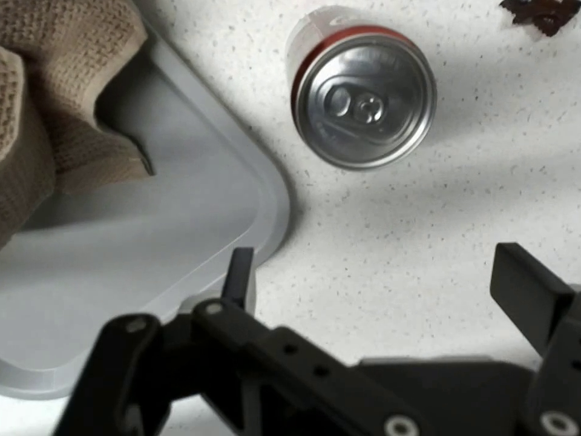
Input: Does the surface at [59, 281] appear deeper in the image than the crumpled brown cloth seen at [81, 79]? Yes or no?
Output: yes
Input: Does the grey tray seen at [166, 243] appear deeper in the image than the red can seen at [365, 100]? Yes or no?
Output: yes
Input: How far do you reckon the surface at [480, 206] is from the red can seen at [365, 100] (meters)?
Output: roughly 0.185 m
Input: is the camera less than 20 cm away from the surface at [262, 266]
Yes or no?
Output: no
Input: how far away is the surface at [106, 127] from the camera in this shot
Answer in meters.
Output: roughly 0.244 m
